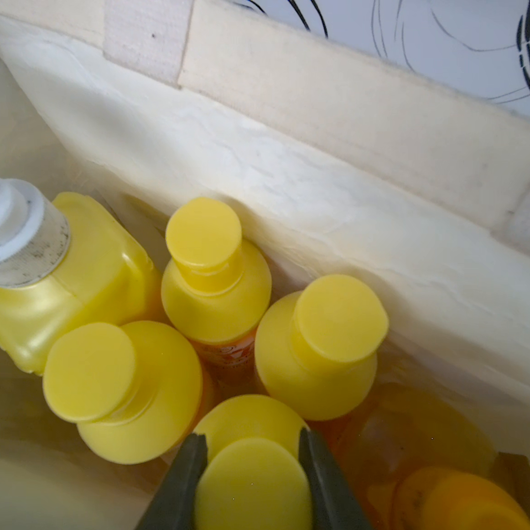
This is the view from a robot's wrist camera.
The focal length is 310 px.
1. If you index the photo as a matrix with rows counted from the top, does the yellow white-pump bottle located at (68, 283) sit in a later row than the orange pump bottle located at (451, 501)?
no
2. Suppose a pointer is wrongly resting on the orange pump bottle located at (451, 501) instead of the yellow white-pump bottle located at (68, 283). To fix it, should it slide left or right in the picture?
left
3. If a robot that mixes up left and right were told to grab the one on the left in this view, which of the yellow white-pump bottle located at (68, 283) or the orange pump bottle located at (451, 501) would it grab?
the orange pump bottle
